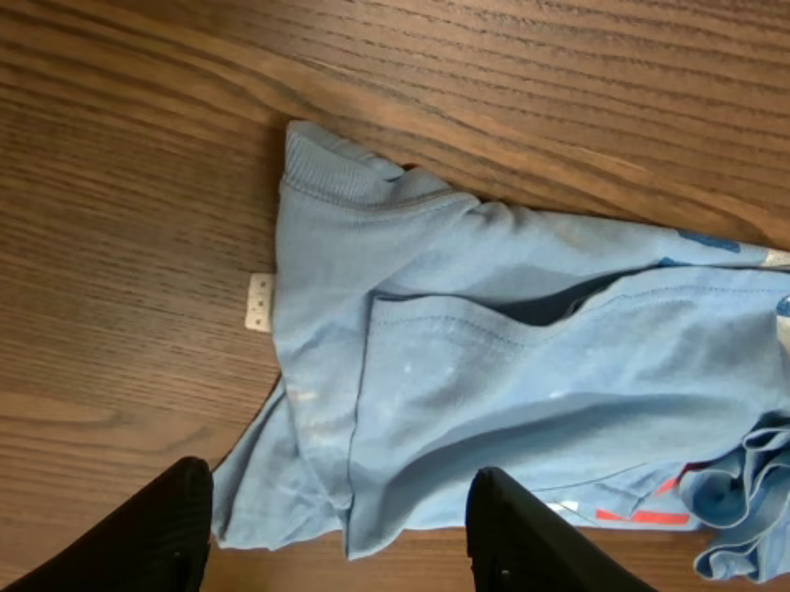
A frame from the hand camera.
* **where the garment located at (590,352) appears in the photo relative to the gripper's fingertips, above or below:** above
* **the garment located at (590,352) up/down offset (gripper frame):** down: 4.7 centimetres
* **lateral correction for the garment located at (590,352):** right
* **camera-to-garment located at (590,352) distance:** 22.4 centimetres
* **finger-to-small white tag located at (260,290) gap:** 12.8 centimetres
